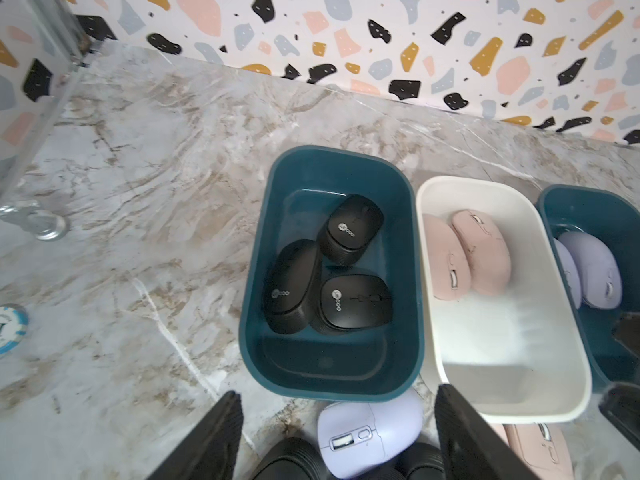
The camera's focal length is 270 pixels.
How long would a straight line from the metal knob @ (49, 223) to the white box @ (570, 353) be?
54.9 cm

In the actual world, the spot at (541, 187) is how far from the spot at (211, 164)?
51.3 cm

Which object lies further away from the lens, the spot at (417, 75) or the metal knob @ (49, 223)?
the spot at (417, 75)

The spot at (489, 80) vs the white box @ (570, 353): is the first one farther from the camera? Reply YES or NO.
YES

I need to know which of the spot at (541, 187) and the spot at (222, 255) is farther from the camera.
the spot at (541, 187)

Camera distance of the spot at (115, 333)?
27.2 cm

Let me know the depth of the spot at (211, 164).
36.6 cm

